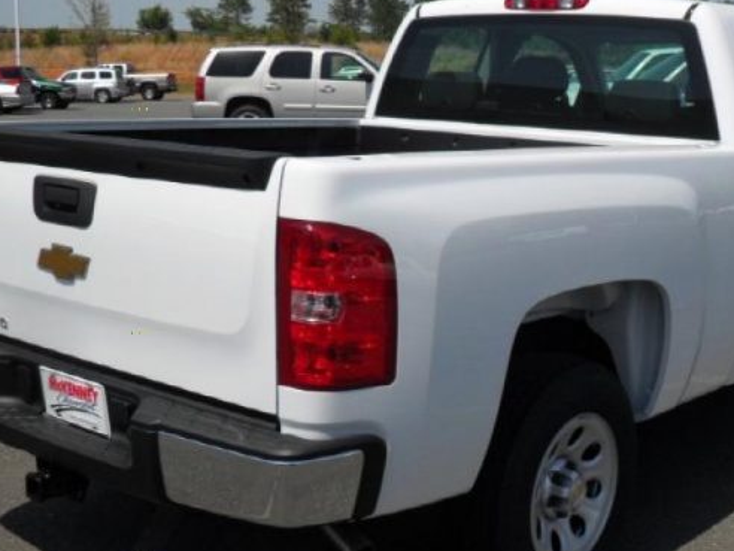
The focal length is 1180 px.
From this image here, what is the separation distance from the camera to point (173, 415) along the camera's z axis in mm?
3076

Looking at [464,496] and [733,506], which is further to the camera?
[733,506]

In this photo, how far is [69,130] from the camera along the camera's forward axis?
13.8 feet

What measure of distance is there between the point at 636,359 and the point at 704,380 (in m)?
0.39

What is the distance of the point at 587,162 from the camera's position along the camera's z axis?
3.55 metres

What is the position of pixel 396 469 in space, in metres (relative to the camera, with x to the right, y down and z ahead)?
(0.07, 0.49, 3.00)

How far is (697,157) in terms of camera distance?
3.94 metres

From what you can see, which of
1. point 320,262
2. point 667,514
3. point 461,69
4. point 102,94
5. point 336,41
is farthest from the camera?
point 336,41

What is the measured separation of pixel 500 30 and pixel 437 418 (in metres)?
2.56

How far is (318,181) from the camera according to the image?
112 inches

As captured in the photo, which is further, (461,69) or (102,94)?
(102,94)

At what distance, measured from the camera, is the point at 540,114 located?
195 inches

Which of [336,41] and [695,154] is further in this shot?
[336,41]

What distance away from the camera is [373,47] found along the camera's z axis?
253 feet

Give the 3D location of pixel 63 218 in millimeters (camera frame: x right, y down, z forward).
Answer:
(-863, -162, 3420)

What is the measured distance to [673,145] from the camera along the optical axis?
4.36 metres

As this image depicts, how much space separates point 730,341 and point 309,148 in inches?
87.7

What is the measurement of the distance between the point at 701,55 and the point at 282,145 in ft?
6.34

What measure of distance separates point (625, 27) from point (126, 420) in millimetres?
2658

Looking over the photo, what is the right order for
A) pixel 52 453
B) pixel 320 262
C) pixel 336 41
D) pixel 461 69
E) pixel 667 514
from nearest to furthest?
pixel 320 262
pixel 52 453
pixel 667 514
pixel 461 69
pixel 336 41

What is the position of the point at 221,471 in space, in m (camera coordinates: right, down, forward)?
(-0.35, 0.48, 2.92)

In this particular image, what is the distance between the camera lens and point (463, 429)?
3.13 meters

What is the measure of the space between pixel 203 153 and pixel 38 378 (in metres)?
0.96
